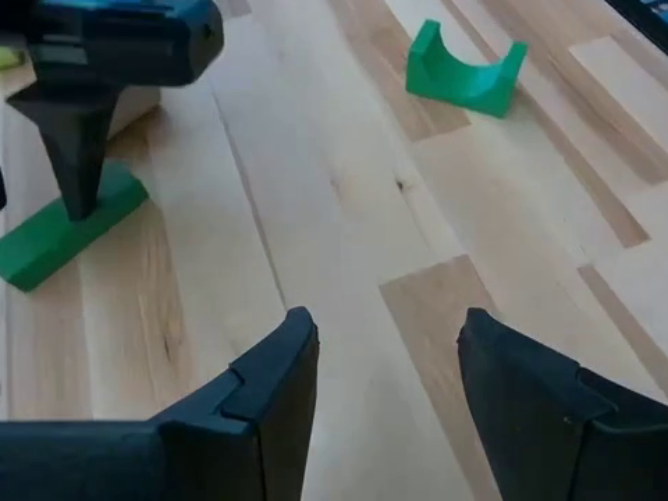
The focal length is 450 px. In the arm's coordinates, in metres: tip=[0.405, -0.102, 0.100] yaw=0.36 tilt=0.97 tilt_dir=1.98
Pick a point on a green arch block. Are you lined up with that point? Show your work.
Green arch block: at (475, 88)
Spot straight below the gripper: (386, 426)
Gap right in the image ≈ 0.059 m
Gap up in the image ≈ 0.177 m
Image right, in the arm's axes = (cos(yaw), sin(yaw)) = (cos(0.36), sin(0.36)) = (0.936, 0.352)
Image up, in the arm's axes = (-sin(yaw), cos(yaw)) = (-0.352, 0.936)
Move = gap right · image right + gap up · image up = 0.059 · (0.936, 0.352) + 0.177 · (-0.352, 0.936) = (-0.007, 0.186) m
Goal = tip + move = (0.405, -0.102) + (-0.007, 0.186) = (0.398, 0.084) m
Distance to move = √((-0.007)² + 0.186²) = 0.186 m
Lined up (within 0.02 m)? 0.186 ≥ 0.02, so no
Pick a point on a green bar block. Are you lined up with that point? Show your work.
Green bar block: at (42, 244)
Spot straight below the gripper: (386, 426)
Gap right in the image ≈ -0.158 m
Gap up in the image ≈ 0.078 m
Image right, in the arm's axes = (cos(yaw), sin(yaw)) = (cos(0.36), sin(0.36)) = (0.936, 0.352)
Image up, in the arm's axes = (-sin(yaw), cos(yaw)) = (-0.352, 0.936)
Move = gap right · image right + gap up · image up = -0.158 · (0.936, 0.352) + 0.078 · (-0.352, 0.936) = (-0.175, 0.017) m
Goal = tip + move = (0.405, -0.102) + (-0.175, 0.017) = (0.230, -0.085) m
Distance to move = √((-0.175)² + 0.017²) = 0.176 m
Lined up (within 0.02 m)? 0.176 ≥ 0.02, so no
